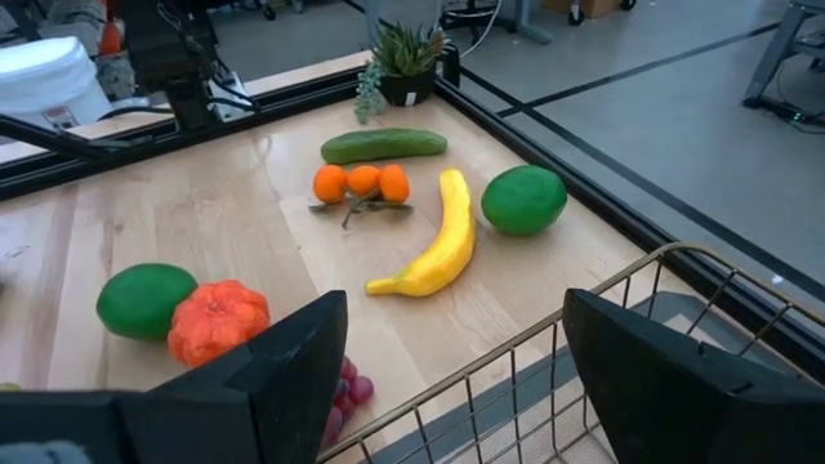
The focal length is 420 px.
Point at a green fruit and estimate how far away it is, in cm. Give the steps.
Position in the image: (525, 193)
Opposite edges: (495, 227), (551, 172)
Apparent span = √((551 − 495)² + (227 − 172)²) = 78 px
Real span ≈ 7.6 cm
Depth = focal length × real span ÷ apparent span = 420 × 7.6 ÷ 78 = 40.9 cm
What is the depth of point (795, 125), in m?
2.016
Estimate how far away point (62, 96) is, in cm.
175.5
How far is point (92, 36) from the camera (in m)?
2.066
